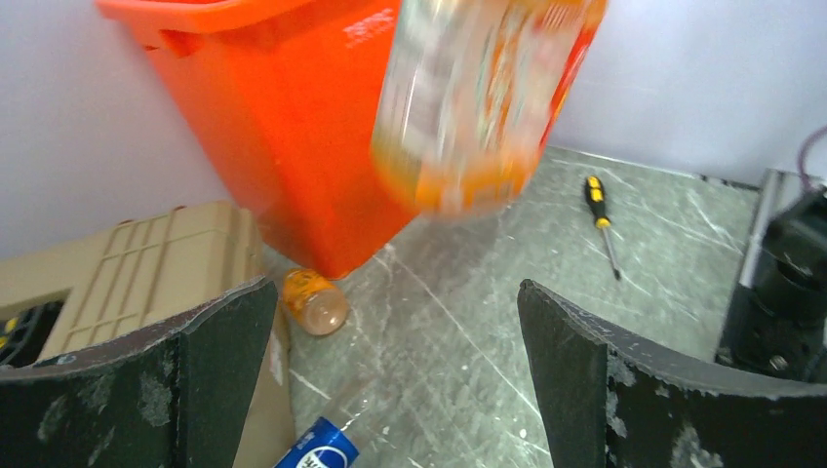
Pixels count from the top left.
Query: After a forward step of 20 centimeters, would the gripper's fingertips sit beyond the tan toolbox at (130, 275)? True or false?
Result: true
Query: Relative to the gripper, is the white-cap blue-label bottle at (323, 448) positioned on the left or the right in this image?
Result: left
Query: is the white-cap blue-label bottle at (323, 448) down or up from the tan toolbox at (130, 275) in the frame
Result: down
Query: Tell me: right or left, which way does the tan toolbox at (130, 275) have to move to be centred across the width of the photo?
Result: right
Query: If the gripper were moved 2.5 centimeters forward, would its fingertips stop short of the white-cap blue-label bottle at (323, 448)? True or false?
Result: false
